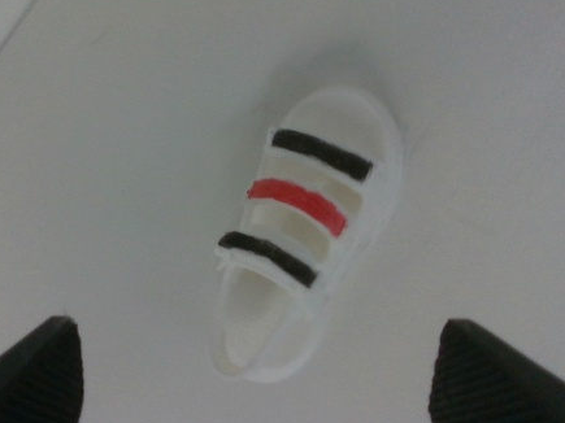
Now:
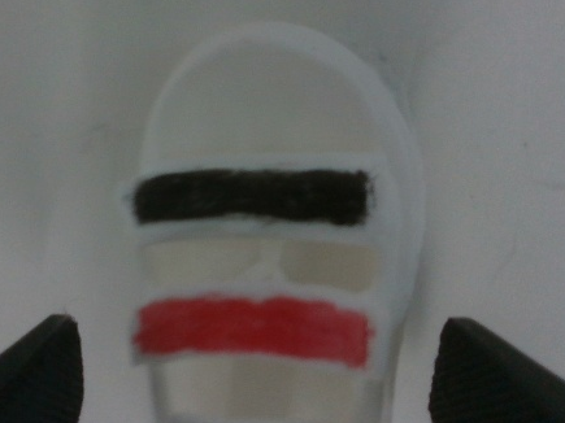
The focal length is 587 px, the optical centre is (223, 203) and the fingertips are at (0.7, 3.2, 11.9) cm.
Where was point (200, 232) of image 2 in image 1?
[296, 156]
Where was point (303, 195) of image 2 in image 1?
[343, 160]
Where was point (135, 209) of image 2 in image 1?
[273, 139]
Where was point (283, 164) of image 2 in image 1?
[342, 146]
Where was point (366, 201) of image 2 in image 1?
[367, 174]
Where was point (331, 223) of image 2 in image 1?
[350, 176]
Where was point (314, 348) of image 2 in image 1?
[320, 219]
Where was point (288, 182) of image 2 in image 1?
[340, 153]
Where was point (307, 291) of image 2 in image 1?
[328, 196]
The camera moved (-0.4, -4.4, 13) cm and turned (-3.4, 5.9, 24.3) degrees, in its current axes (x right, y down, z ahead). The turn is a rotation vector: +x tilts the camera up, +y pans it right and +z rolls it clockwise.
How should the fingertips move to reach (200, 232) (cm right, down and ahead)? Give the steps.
Match in image 1: (296, 156)
Lens distortion: small
Corrected for the turn = (296, 156) rotated by (3.4, -5.9, -24.3) degrees = (204, 109)
Shift in y = 109 - 232 = -123 px
Pixels from centre = 109 - 203 = -94 px
Depth = (focal length × move down - pixels from centre × move ahead) / shift = (587 × (-4.4) - (-94) × 13) / (-123) = (-2582.8 - (-1222)) / (-123) = -1360.8 / (-123) = 11.1 cm
Right of the camera = (x - centre x) × depth / focal length = (200 - 223) × 11.1 / 587 = -0.4 cm
Down from the camera = (y - centre y) × depth / focal length = (232 - 203) × 11.1 / 587 = 0.5 cm
Offset = (right, down, depth) - fingertips = (-0.4, 0.5, 11.1) - (0.7, 3.2, 11.9) = (-1.1, -2.7, -0.8) cm
Is that point where the fingertips would close? no
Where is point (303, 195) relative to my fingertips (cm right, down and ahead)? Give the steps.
Match in image 1: (343, 160)
Lens distortion: small
Corrected for the turn = (343, 160) rotated by (3.4, -5.9, -24.3) degrees = (248, 94)
Shift in y = 94 - 195 = -101 px
Pixels from centre = 94 - 203 = -109 px
Depth = (focal length × move down - pixels from centre × move ahead) / shift = (587 × (-4.4) - (-109) × 13) / (-101) = (-2582.8 - (-1417)) / (-101) = -1165.8 / (-101) = 11.5 cm
Right of the camera = (x - centre x) × depth / focal length = (303 - 223) × 11.5 / 587 = 1.6 cm
Down from the camera = (y - centre y) × depth / focal length = (195 - 203) × 11.5 / 587 = -0.2 cm
Offset = (right, down, depth) - fingertips = (1.6, -0.2, 11.5) - (0.7, 3.2, 11.9) = (0.9, -3.4, -0.4) cm
Is that point where the fingertips would close? no
